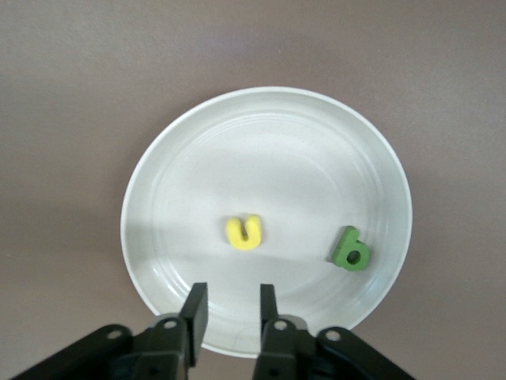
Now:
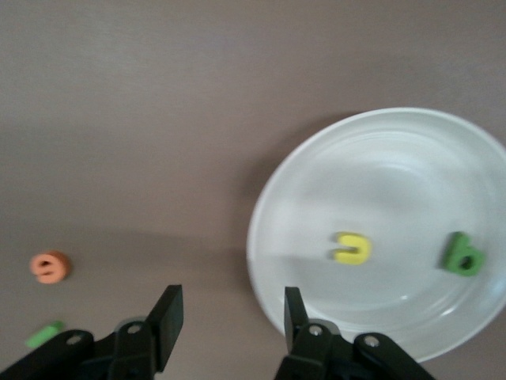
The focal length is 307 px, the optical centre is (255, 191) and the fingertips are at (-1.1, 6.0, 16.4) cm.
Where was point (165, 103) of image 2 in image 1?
[38, 52]
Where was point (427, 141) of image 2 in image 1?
[322, 129]
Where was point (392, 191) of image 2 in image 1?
[287, 178]
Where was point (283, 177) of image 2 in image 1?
[165, 149]
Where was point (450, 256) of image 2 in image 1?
[339, 249]
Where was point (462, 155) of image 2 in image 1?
[356, 148]
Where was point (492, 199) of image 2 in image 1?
[382, 196]
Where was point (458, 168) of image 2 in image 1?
[352, 161]
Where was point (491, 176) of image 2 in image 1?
[382, 172]
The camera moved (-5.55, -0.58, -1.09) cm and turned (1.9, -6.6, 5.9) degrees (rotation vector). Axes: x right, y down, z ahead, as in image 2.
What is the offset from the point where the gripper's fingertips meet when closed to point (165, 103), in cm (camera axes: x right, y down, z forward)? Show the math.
In image 1: (38, 52)
Lens distortion: small
Without the rotation = (38, 52) rotated by (-1.9, 6.6, -5.9) degrees = (78, 93)
Disparity in x = 78 - 165 = -87 px
Pixels from centre = 78 - 255 = -177 px
Depth = (focal length × move right - pixels from centre × move ahead) / disparity = (307 × (-5.55) - (-177) × (-1.09)) / (-87) = (-1703.85 - 192.93) / (-87) = -1896.78 / (-87) = 21.8 cm
Right of the camera = (x - centre x) × depth / focal length = (165 - 255) × 21.8 / 307 = -6.4 cm
Down from the camera = (y - centre y) × depth / focal length = (103 - 191) × 21.8 / 307 = -6.2 cm
From the fingertips = (right, down, depth) - fingertips = (-6.4, -6.2, 21.8) - (-1.1, 6.0, 16.4) = (-5.3, -12.2, 5.4) cm
If I closed now, would that point be between the fingertips? no
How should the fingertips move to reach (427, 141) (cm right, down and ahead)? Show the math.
In image 1: (322, 129)
Lens distortion: small
Without the rotation = (322, 129) rotated by (-1.9, 6.6, -5.9) degrees = (353, 129)
Disparity in x = 353 - 427 = -74 px
Pixels from centre = 353 - 255 = 98 px
Depth = (focal length × move right - pixels from centre × move ahead) / disparity = (307 × (-5.55) - 98 × (-1.09)) / (-74) = (-1703.85 - (-106.82)) / (-74) = -1597.03 / (-74) = 21.6 cm
Right of the camera ≈ 12.3 cm
Down from the camera ≈ -3.5 cm
From the fingertips = (right, down, depth) - fingertips = (12.3, -3.5, 21.6) - (-1.1, 6.0, 16.4) = (13.4, -9.5, 5.2) cm
If I closed now, would that point be between the fingertips? no
